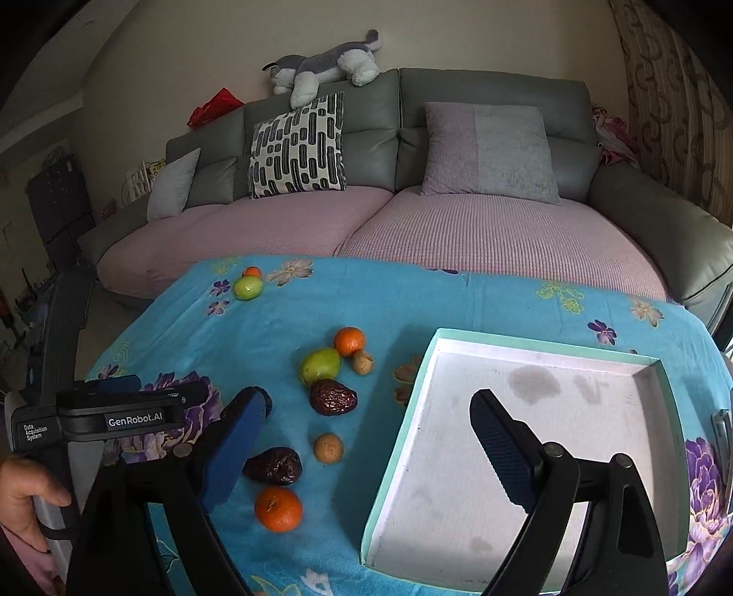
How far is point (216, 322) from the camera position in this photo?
0.390 m

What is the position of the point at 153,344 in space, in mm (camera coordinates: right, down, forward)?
(-341, 48, 358)

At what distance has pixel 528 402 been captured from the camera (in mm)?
228

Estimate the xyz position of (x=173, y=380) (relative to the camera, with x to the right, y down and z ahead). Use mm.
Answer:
(-253, 86, 301)

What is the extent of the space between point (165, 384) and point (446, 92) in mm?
1171

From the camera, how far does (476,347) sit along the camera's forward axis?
27.6 centimetres

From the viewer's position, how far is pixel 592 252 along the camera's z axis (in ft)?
1.339

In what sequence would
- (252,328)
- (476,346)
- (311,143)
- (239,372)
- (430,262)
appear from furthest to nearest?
(311,143) → (430,262) → (252,328) → (239,372) → (476,346)

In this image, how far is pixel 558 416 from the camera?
8.21 inches

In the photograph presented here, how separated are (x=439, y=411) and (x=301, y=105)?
1175 millimetres

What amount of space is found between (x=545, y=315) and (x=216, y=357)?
1.432 feet

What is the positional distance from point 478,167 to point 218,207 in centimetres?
111.2

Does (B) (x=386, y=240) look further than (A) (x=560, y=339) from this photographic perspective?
Yes

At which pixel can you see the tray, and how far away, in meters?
[473,481], 0.184 meters

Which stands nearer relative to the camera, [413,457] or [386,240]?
[413,457]

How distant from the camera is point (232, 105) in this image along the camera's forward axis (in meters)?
1.081

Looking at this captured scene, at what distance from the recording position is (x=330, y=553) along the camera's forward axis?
0.507 feet

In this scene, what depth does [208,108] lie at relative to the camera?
1088 millimetres
